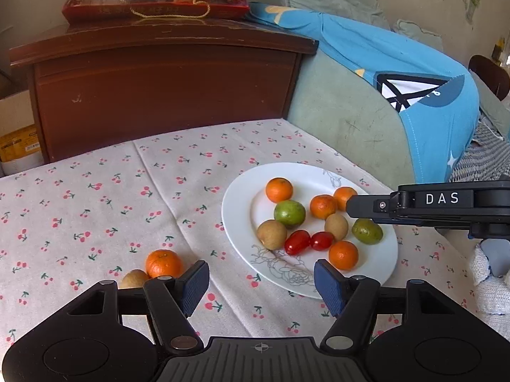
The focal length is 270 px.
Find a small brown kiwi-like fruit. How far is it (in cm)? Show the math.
Pixel: (272, 234)
Opposite edges: (257, 229), (285, 239)
Apparent span = sqrt((285 - 257)^2 + (239 - 229)^2) = 30 px
True span ≈ 2.8 cm
Distance from the camera = focal length * true span / apparent span = 270 * 2.8 / 30 = 25.2 cm
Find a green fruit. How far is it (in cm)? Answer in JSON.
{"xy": [365, 230], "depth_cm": 27.2}
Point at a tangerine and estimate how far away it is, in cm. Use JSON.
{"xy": [162, 261], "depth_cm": 19.3}
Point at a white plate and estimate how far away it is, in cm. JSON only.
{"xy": [247, 206], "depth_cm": 28.6}
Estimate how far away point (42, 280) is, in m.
0.168
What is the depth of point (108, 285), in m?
0.085
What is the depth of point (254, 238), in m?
0.253
